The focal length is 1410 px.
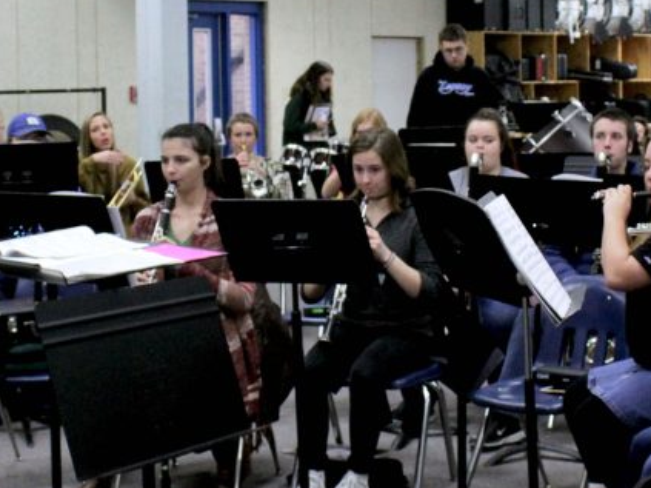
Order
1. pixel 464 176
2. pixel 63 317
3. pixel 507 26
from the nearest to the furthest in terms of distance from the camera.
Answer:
1. pixel 63 317
2. pixel 464 176
3. pixel 507 26

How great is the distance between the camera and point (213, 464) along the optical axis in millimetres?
5639

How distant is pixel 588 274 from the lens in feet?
17.9

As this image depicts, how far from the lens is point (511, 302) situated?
149 inches

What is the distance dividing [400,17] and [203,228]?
963 cm

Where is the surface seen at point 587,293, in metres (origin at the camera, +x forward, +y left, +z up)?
(4.84, -0.89, -0.17)

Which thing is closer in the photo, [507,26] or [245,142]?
[245,142]

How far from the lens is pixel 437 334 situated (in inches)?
197

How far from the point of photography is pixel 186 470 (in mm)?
5575

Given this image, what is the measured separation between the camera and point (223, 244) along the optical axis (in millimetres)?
4395

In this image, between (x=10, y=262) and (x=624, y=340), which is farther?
(x=624, y=340)

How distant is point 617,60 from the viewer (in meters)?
15.9

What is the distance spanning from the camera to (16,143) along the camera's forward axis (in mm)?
6833

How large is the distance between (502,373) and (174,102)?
21.1ft

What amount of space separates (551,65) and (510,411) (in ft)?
35.4

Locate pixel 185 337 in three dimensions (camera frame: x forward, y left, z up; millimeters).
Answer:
(3170, 315, -211)

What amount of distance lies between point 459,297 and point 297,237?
85 cm

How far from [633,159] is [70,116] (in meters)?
5.87

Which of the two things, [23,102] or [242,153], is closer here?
[242,153]

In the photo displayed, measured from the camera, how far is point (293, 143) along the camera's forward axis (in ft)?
33.7

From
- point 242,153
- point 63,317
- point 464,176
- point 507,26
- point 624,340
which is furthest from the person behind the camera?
point 507,26

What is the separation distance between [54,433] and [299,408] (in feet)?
4.17

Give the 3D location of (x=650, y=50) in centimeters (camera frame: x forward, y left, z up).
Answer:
(1637, -376, 225)
